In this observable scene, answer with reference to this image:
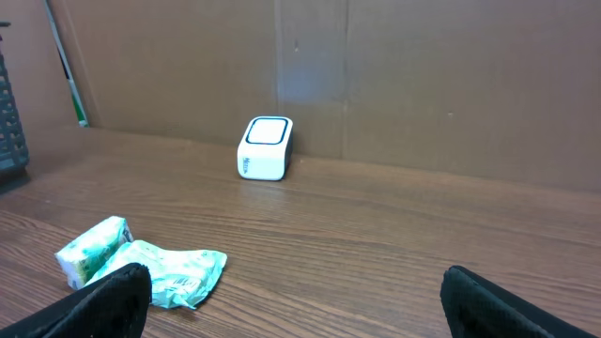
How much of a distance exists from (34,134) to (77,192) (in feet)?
1.619

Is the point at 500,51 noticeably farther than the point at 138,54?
No

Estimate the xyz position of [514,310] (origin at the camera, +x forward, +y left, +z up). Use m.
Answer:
(0.065, -0.047, -0.031)

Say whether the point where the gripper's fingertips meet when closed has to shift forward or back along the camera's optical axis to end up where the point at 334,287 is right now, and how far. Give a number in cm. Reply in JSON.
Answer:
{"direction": "forward", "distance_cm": 23.7}

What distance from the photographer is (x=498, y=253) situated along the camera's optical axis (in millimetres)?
378

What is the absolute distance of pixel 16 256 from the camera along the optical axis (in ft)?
1.274

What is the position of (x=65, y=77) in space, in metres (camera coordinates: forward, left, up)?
(0.955, 0.737, 0.286)

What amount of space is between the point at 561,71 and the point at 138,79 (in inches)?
35.18

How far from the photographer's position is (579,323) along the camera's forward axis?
28.7 centimetres

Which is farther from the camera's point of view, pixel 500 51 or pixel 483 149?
pixel 483 149

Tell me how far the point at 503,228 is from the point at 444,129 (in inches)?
8.14

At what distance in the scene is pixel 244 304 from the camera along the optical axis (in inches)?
12.35

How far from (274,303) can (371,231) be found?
0.174 m

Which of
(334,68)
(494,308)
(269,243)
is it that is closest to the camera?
(494,308)

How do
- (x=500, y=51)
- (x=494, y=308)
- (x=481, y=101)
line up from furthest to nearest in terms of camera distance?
(x=481, y=101) > (x=500, y=51) > (x=494, y=308)

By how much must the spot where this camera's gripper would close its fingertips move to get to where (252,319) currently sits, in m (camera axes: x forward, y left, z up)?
(0.203, 0.045, -0.114)

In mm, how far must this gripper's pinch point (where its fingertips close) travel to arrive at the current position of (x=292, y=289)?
255

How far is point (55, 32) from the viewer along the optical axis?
2.949ft

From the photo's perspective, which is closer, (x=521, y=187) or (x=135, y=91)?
(x=521, y=187)

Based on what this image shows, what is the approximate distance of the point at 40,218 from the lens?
469 mm

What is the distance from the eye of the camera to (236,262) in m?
0.373

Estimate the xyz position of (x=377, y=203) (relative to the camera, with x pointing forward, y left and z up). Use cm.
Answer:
(49.0, -12.7, -5.7)

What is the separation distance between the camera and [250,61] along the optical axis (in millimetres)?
650

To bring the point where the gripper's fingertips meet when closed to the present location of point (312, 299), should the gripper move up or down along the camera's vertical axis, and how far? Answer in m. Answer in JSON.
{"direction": "down", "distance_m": 0.103}

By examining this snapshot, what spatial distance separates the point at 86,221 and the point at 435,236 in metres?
0.509

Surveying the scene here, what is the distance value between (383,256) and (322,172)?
250 millimetres

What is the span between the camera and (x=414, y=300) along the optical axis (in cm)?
31.4
